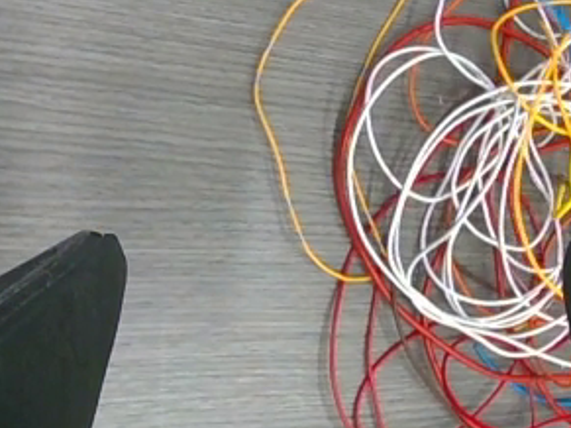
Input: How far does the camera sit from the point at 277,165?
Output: 29.5 centimetres.
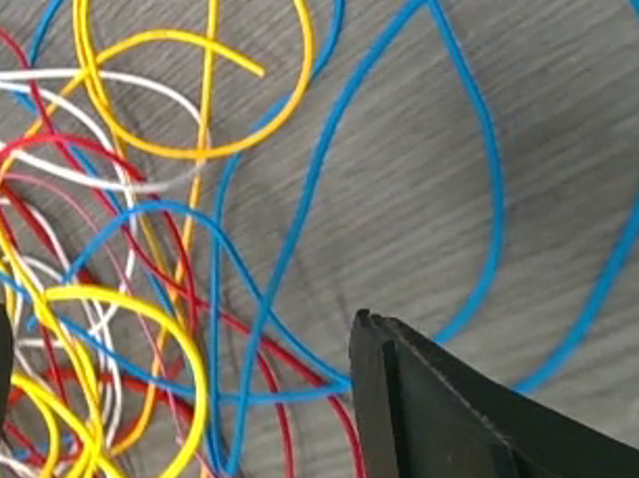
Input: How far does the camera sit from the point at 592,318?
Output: 17.3 centimetres.
